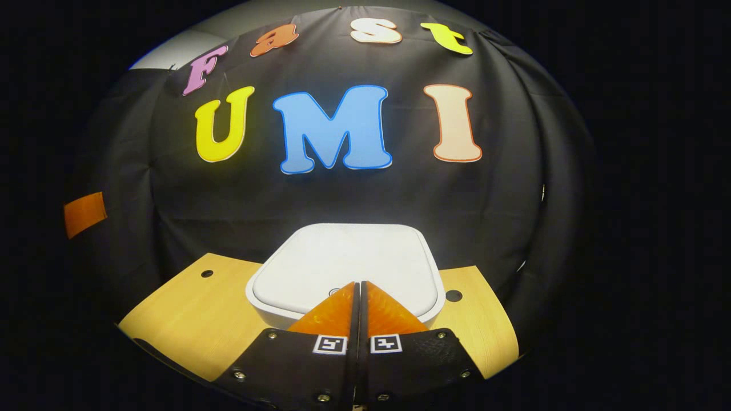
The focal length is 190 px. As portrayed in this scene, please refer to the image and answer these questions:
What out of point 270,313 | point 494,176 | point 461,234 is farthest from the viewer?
point 461,234

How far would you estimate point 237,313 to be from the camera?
313 mm

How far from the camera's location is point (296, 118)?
44.4cm

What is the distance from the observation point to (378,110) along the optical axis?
0.431 meters

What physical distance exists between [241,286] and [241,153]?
0.467 meters

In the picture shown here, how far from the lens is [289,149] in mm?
477

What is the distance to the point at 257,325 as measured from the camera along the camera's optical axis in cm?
29.4

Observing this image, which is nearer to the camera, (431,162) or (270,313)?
(270,313)

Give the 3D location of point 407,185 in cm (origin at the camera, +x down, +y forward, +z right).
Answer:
(-7.8, 50.3, 13.3)

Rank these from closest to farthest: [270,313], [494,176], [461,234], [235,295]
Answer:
[270,313] → [235,295] → [494,176] → [461,234]

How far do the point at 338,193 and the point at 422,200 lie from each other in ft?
0.802

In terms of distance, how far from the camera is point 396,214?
1.756 ft

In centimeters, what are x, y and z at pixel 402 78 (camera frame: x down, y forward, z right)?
(-43.2, 38.8, 12.1)

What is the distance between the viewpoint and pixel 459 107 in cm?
40.3

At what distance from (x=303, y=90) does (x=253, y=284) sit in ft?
1.820

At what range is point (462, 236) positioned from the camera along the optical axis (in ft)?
1.785

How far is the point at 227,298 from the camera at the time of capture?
351 mm

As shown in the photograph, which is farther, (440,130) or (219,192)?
(219,192)

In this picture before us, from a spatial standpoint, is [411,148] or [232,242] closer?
[411,148]

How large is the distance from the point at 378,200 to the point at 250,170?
418mm

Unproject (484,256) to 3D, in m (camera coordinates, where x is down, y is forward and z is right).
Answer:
(0.197, 0.558, 0.469)

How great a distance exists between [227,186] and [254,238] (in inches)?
9.22

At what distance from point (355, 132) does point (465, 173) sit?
346 millimetres
